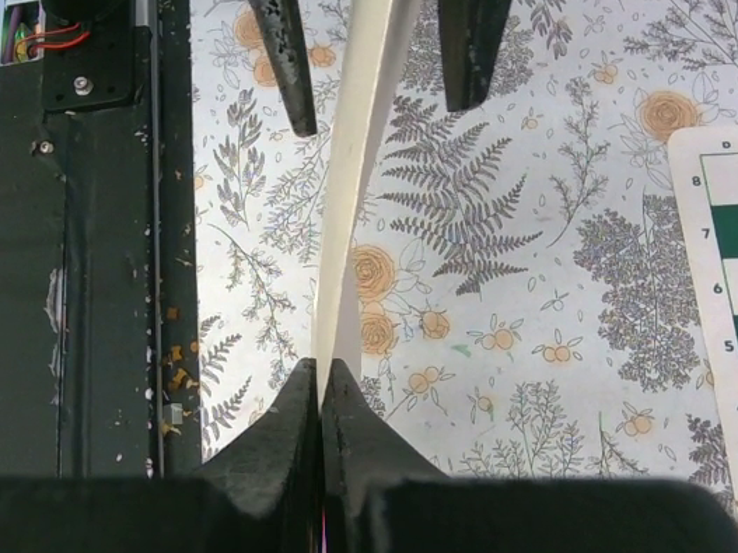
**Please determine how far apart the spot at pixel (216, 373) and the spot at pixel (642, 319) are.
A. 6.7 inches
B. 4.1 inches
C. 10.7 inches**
C

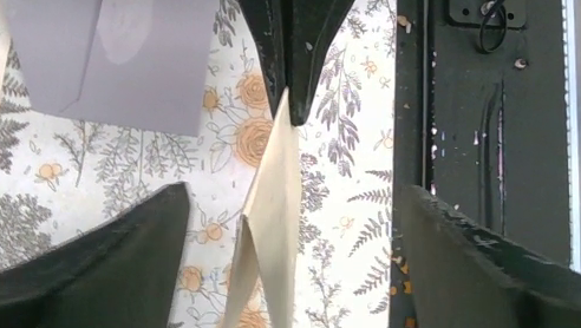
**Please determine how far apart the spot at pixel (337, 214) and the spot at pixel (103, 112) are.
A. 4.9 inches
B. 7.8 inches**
B

